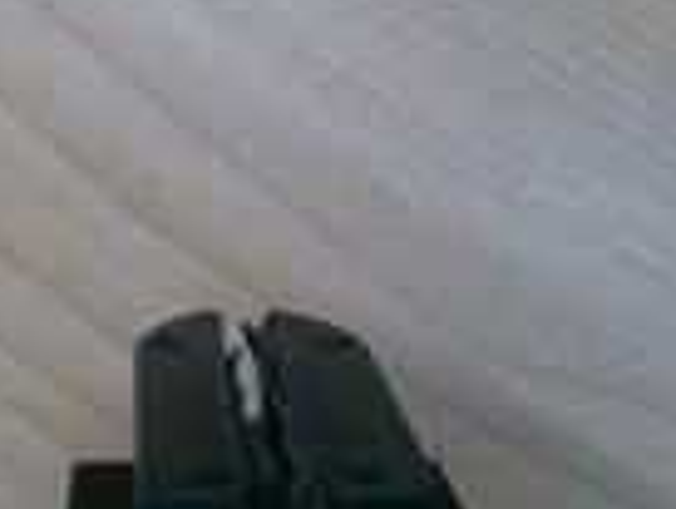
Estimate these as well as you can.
> Work out whether the spot at pixel [604, 279] or the spot at pixel [229, 471] is the more distant one. Use a full sentence.
Comparing the spot at pixel [604, 279] with the spot at pixel [229, 471], the object at greater depth is the spot at pixel [604, 279].
> From where this photo was taken, how far away is the spot at pixel [352, 76]? Use a full sentence.
The spot at pixel [352, 76] is at a depth of 0.137 meters.
> Estimate the distance from the camera to the spot at pixel [328, 427]. Use a full sentence.
The distance from the camera to the spot at pixel [328, 427] is 0.080 meters.
> Along the viewing direction, how far away is the spot at pixel [476, 412]? Use a full sentence.
The estimated depth of the spot at pixel [476, 412] from the camera is 0.126 meters.
> Tell me how far into the scene the spot at pixel [135, 224] sits, measured from the camera. Use a full sentence.
The z-distance from the camera to the spot at pixel [135, 224] is 0.130 meters.
> Say whether the spot at pixel [550, 66] is located less than 0.08 meters from the camera that shot this.
nope
> In three-dimensional space, how far apart are the spot at pixel [604, 279] and the spot at pixel [229, 471]? Use a full sentence.
As the crow flies, the spot at pixel [604, 279] to the spot at pixel [229, 471] is 0.068 meters.
